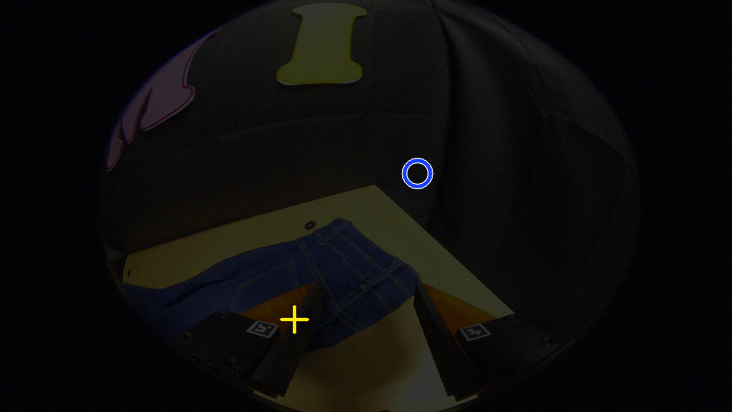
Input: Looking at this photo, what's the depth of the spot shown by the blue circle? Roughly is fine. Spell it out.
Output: Fifty centimetres
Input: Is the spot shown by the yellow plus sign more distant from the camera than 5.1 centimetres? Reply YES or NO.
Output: YES
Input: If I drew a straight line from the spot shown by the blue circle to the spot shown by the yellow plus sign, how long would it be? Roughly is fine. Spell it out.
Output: Forty-nine centimetres
